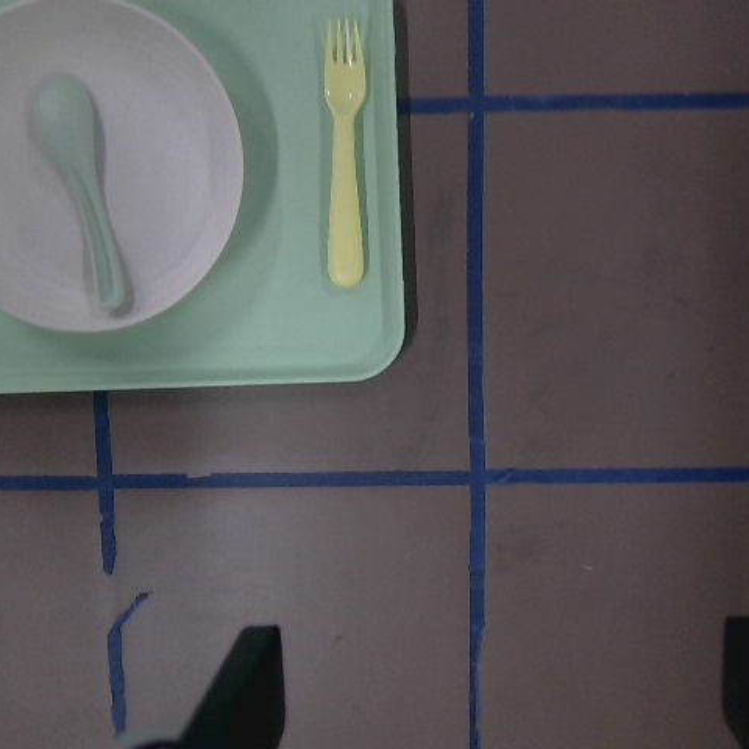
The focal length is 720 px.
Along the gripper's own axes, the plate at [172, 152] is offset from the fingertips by 18 centimeters to the left, 16 centimeters up and 30 centimeters forward.
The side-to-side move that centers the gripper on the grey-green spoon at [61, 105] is 25 centimeters to the left.
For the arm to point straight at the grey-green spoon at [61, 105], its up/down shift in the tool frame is 19 centimeters up.
